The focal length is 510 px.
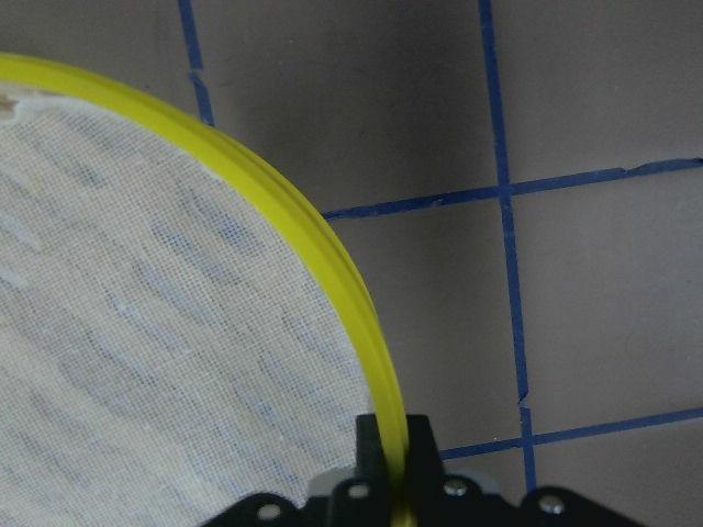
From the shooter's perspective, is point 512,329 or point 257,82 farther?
point 512,329

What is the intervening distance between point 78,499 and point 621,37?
0.48 metres

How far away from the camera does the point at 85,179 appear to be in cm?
15.4

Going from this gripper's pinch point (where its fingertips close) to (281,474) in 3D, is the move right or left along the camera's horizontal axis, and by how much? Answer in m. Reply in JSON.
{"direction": "left", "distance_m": 0.036}

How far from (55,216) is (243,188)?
0.238 feet

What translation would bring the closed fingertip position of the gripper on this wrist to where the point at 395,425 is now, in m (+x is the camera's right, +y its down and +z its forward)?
(-0.001, -0.015, -0.025)

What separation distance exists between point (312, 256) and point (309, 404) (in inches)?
2.37

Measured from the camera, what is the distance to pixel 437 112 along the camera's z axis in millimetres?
421

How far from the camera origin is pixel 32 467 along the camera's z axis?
0.17 meters

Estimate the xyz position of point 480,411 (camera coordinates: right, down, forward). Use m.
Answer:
(0.117, 0.136, 0.472)

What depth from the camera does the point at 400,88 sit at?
417mm

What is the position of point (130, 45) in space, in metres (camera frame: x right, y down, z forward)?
(-0.177, -0.173, 0.403)

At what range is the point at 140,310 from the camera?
0.542 ft

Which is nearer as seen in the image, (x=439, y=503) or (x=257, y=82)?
(x=439, y=503)

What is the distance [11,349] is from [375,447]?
12.3 cm

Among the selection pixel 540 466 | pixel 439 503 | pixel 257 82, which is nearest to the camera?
pixel 439 503

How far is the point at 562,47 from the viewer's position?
16.37 inches

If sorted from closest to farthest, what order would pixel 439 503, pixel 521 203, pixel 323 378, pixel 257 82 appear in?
pixel 439 503 < pixel 323 378 < pixel 257 82 < pixel 521 203

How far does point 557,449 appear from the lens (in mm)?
482

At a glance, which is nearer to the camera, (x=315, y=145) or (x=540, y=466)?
(x=315, y=145)

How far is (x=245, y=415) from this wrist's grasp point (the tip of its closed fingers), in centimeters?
4.9

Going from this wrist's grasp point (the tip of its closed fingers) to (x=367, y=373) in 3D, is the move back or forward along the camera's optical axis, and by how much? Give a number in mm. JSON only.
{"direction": "back", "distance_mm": 25}

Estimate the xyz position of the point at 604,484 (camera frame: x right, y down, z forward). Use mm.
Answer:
(242, 214, 491)

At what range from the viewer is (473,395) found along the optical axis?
0.47 m

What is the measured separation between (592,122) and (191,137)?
1.300ft

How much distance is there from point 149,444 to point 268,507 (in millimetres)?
83

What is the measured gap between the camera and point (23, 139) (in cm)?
14.8
